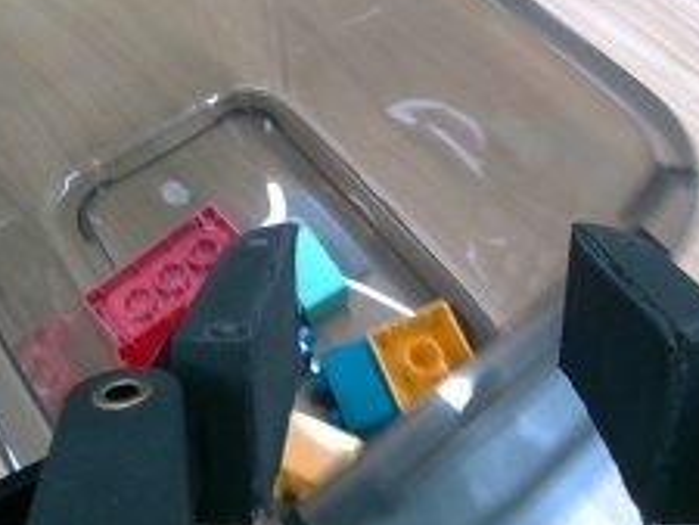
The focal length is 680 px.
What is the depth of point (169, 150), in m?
0.320
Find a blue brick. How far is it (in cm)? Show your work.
Location: (358, 386)
Endpoints: (335, 396), (381, 376)
Apparent size = √((381 − 335)² + (396 − 376)²) = 50 px
True size ≈ 1.8 cm
Distance from the camera = focal length × true size ÷ apparent size = 680 × 1.8 ÷ 50 = 24.5 cm
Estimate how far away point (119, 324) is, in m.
0.261
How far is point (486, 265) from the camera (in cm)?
27.8
